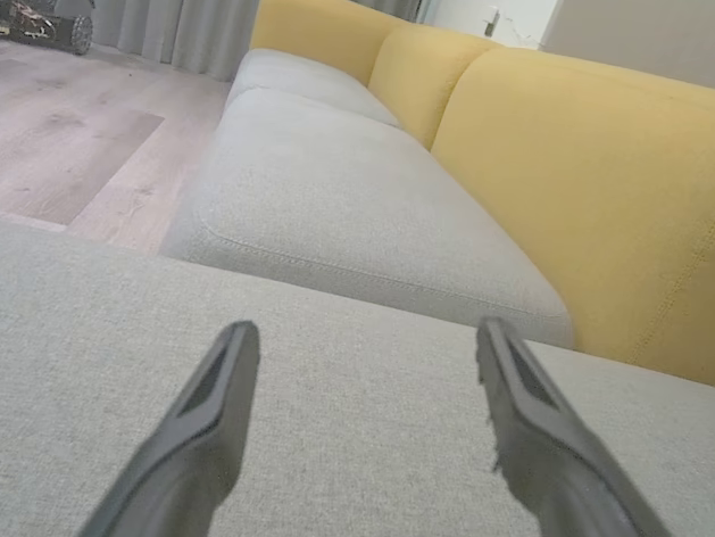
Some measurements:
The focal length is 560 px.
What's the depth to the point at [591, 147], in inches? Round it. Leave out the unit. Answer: 36
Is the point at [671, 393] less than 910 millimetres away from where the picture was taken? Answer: Yes
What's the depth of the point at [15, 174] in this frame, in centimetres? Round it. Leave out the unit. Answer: 140
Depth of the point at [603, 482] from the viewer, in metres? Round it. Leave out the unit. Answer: 0.07
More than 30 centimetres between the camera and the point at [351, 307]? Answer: Yes
